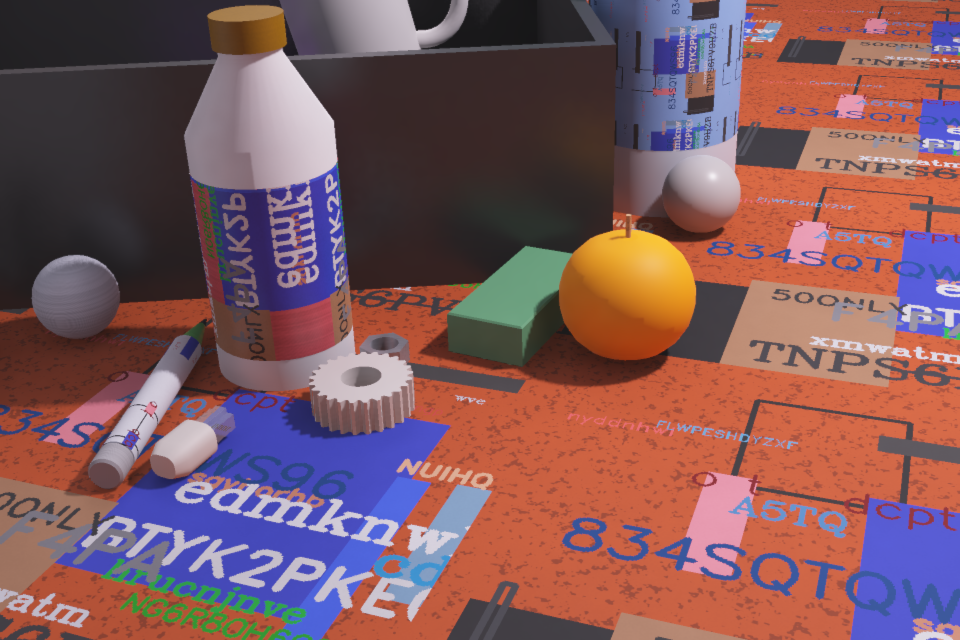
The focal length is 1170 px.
**How far away does the box at (511, 309) sit from the point where this was shot? I need it in centimetres.**
approx. 52.7 centimetres

**Relative to the camera, is the gear at (362, 393) nearer than the surface at (443, 44)?**
yep

**What's farther from the viewpoint: the surface at (423, 536) or the ball at (75, 296)?**
the ball at (75, 296)

**whether the surface at (4, 278) is farther from the viewer than the surface at (397, 388)**
yep

**Tell me the distance from the viewpoint to the surface at (657, 248). I need it in centimetres.**
approx. 50.0 centimetres

**Work out how far the surface at (657, 248) is from the box at (511, 309). I need it in centimetres.**
approx. 7.2 centimetres

**Quick one: depth of the surface at (334, 265)? I need it in centimetres.**
approx. 50.0 centimetres

